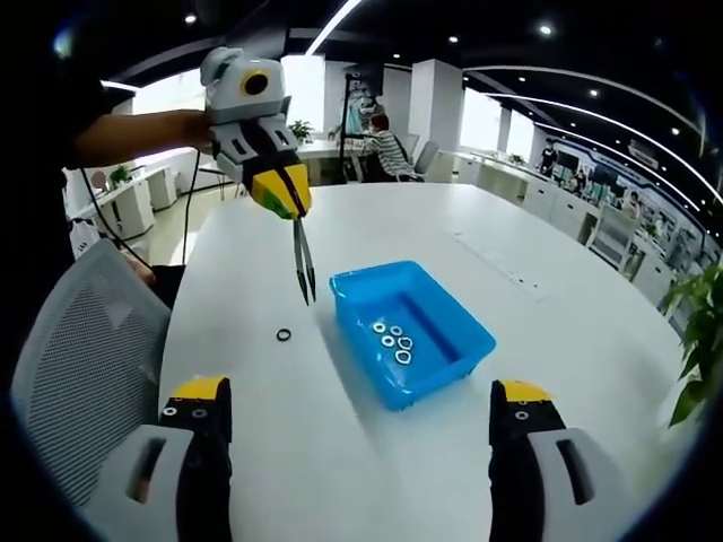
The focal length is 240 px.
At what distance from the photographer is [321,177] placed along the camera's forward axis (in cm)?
275.7

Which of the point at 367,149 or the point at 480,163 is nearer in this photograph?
the point at 367,149

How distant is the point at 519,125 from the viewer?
4.163 m

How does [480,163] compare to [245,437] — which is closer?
[245,437]

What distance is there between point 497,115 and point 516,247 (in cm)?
579.8

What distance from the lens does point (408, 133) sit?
12.287 feet

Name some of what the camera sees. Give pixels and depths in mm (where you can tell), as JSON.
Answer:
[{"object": "container", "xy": [446, 308], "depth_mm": 269}, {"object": "loose washer", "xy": [284, 334], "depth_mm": 270}, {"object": "mesh chair", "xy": [79, 361]}, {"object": "tweezers", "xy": [303, 268]}]

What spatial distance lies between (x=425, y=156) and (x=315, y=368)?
233.9cm

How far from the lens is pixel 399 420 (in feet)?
0.629

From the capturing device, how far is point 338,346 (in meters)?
0.264

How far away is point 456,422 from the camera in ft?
0.612

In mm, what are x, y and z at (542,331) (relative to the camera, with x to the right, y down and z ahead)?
(277, 85, 284)

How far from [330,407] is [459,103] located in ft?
16.206

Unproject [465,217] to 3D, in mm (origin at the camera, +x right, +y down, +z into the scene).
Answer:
(310, -176, 656)

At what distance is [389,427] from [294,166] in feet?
0.818

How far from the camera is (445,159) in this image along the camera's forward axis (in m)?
3.571

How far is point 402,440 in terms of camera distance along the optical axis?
0.174 m

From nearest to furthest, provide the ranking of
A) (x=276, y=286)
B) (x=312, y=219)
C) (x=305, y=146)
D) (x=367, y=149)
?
(x=276, y=286) < (x=312, y=219) < (x=367, y=149) < (x=305, y=146)
